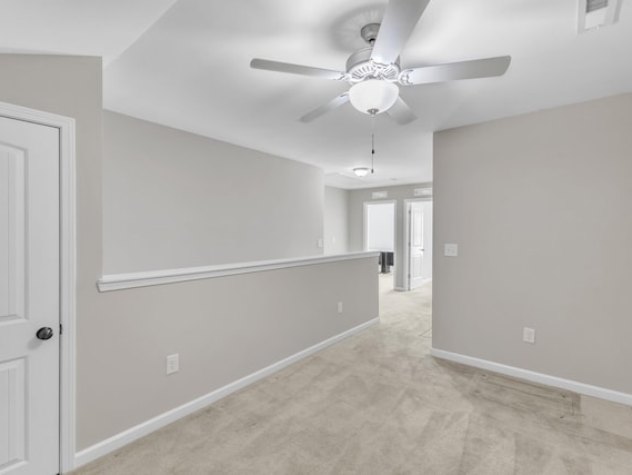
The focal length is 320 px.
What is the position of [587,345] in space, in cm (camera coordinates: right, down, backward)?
(224, 89, -267)

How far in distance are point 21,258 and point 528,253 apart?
11.9 ft

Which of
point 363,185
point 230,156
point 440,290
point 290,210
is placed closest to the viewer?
point 440,290

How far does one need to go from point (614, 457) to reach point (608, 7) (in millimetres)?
2402

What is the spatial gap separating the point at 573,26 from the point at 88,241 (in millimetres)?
2845

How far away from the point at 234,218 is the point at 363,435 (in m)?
2.86

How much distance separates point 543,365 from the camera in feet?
9.40

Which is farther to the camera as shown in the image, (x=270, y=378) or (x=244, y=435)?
(x=270, y=378)

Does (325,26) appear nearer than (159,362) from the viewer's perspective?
Yes

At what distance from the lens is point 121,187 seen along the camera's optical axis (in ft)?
10.1

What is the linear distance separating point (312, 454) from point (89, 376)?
1385 mm

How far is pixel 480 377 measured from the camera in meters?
2.98

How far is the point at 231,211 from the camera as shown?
4095 millimetres

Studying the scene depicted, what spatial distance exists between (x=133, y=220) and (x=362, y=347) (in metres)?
2.75

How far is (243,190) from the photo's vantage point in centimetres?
425

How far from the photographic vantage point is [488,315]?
315cm

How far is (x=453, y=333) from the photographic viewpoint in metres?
3.37

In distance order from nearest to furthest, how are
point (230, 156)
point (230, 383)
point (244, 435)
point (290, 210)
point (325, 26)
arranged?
point (325, 26) → point (244, 435) → point (230, 383) → point (230, 156) → point (290, 210)

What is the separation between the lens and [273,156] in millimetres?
4671

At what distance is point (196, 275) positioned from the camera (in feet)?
7.85

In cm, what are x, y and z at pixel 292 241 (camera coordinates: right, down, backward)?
(-36, 7, -508)

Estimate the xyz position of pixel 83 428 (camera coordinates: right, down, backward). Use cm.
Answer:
(-133, 109, -187)
